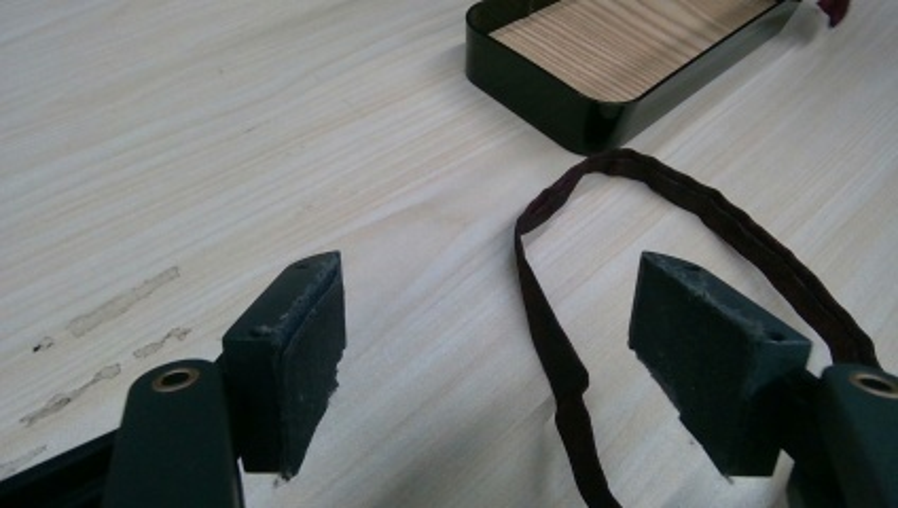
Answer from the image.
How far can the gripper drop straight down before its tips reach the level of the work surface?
5.2cm.
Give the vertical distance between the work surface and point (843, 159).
0.0cm.
